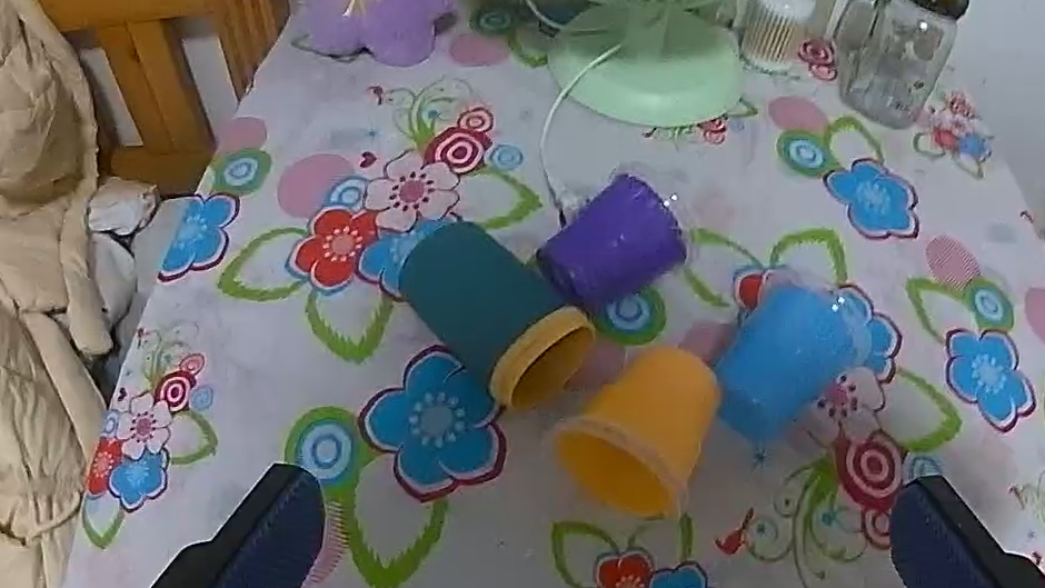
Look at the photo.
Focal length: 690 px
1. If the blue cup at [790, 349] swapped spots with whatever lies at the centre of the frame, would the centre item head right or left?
right
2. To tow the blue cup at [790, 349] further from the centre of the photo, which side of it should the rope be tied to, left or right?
right
